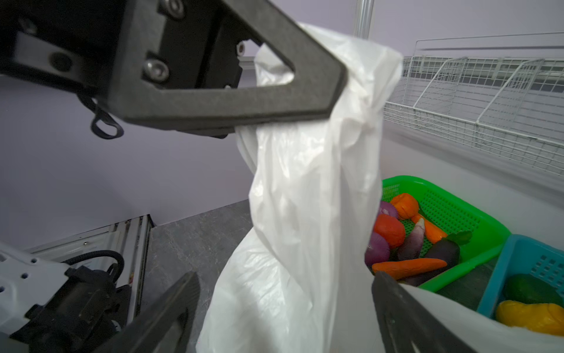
Query: Of point <446, 94> and the bunched handle at <366, 101>, which lies nearer to the camera?
Result: bunched handle at <366, 101>
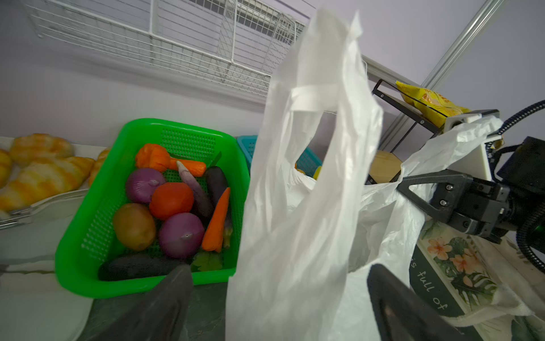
Query: Of point <192, 212> and point <228, 116>, which lies nearer to the camera?
Result: point <192, 212>
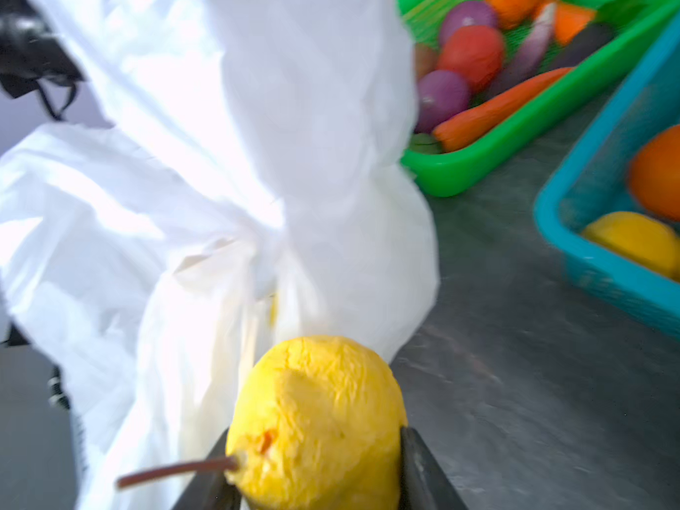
Query: Of the round yellow toy fruit at <319, 424> and point <557, 230>, which lies nearer to the camera?
Result: round yellow toy fruit at <319, 424>
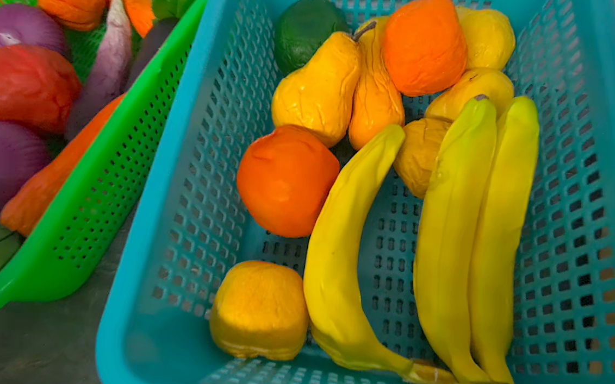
Query: Of point <572, 304> and point <175, 0>, which lies nearer to the camera?
Result: point <572, 304>
